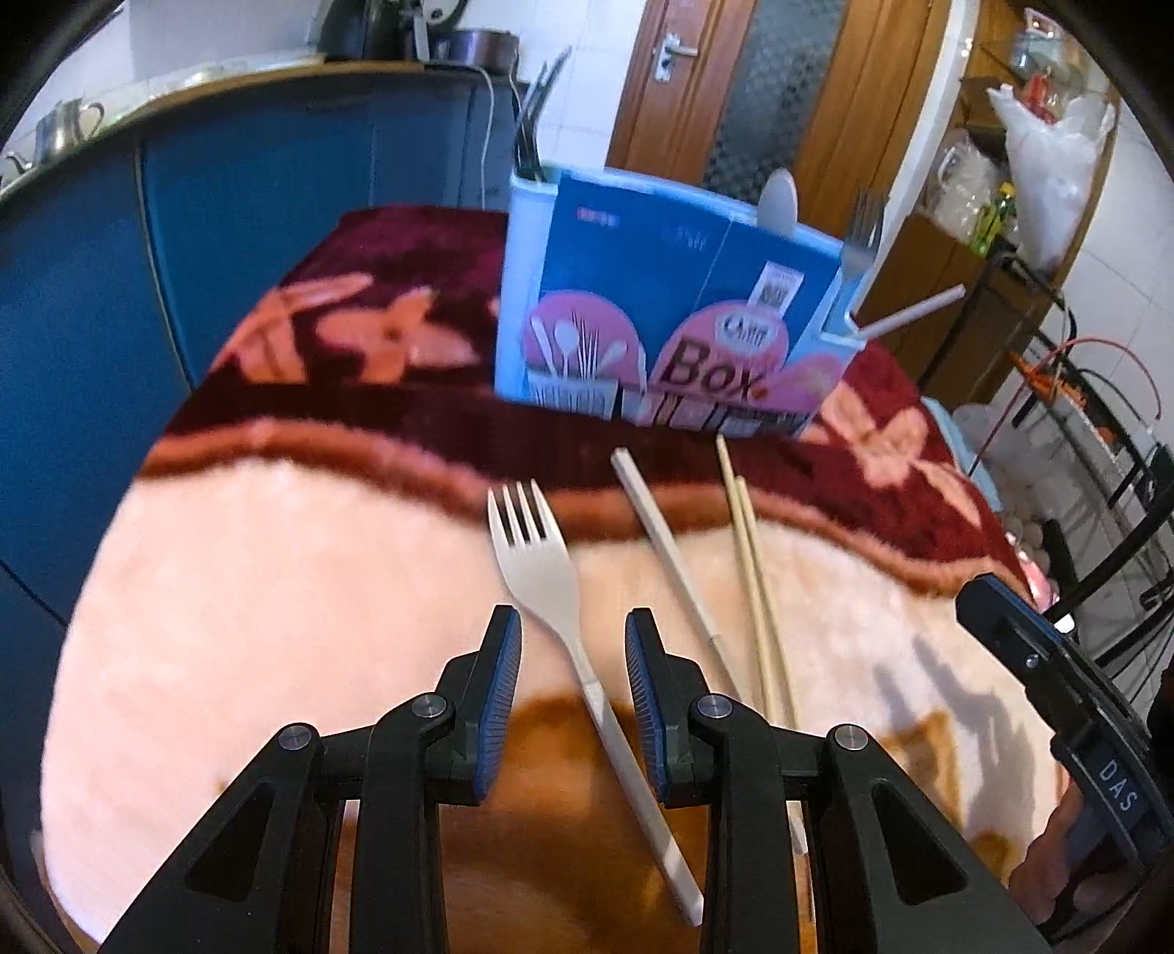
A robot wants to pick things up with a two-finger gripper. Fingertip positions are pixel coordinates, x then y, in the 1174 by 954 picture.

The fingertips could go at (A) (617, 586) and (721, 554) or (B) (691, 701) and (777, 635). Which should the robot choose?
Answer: A

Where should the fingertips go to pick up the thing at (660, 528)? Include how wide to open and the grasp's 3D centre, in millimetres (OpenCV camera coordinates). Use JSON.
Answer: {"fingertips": [[640, 576], [701, 556]], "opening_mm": 28, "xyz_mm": [36, 24, 169]}

